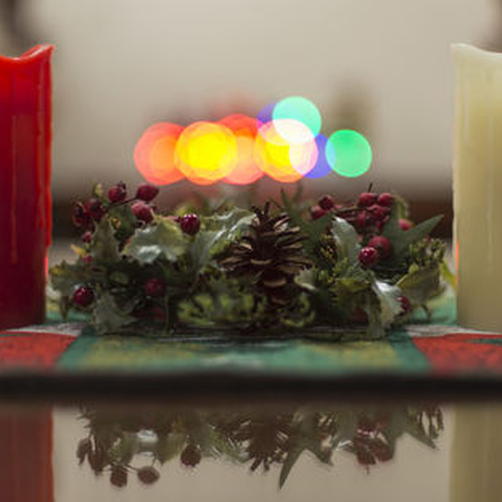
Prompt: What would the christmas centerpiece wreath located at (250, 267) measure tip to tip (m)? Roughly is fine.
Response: 0.17

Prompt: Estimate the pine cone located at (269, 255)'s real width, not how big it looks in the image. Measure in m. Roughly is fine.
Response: 0.05

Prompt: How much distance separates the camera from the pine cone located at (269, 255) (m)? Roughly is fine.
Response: 0.54

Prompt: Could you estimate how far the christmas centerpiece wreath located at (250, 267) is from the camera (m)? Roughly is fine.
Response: 0.54

